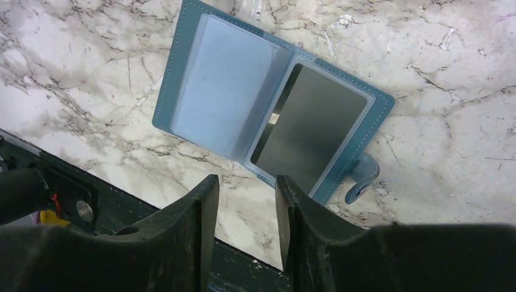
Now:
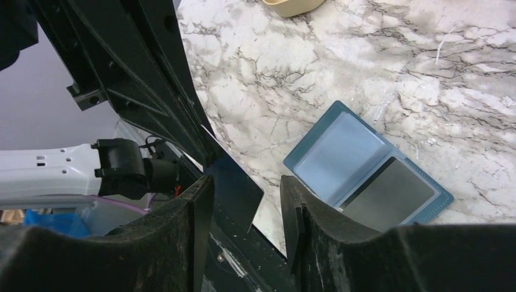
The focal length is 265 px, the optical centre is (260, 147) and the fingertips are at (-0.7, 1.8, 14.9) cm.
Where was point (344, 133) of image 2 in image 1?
[218, 48]
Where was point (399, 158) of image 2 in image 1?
[307, 63]
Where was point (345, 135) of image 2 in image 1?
[220, 50]
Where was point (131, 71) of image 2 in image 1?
out of view
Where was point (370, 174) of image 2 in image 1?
[275, 100]
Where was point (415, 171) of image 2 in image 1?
[334, 76]
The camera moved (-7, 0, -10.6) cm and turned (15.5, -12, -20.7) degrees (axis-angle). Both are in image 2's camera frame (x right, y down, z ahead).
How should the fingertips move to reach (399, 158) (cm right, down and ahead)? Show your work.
Match in image 1: (307, 63)
Lens distortion: small, but there's too little parallax to triangulate reliably
Depth by eye ≈ 27.7 cm
Right of the camera ≈ 14.7 cm
Down from the camera ≈ 1.1 cm
Offset = (right, down, depth) - fingertips = (14.7, 1.1, 27.7) - (-0.7, 1.8, 14.9) = (15.4, -0.7, 12.8) cm
Between the fingers? no
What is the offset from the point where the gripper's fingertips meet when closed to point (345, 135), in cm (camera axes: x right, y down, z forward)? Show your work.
Match in image 1: (220, 50)
Lens distortion: small
With the camera's turn undone = (220, 50) rotated by (-15.5, 12, 20.7) degrees = (298, 127)
Parallax in x = 298 - 345 = -47 px
Pixels from centre = 298 - 260 = 38 px
Depth = (focal length · move right - pixels from centre · move ahead) / parallax = (265 · (-7) - 38 · (-10.6)) / (-47) = (-1855 - (-402.8)) / (-47) = -1452.2 / (-47) = 30.9 cm
Right of the camera ≈ 10.0 cm
Down from the camera ≈ -1.5 cm
Offset = (right, down, depth) - fingertips = (10.0, -1.5, 30.9) - (-0.7, 1.8, 14.9) = (10.7, -3.3, 16.0) cm
Between the fingers? no
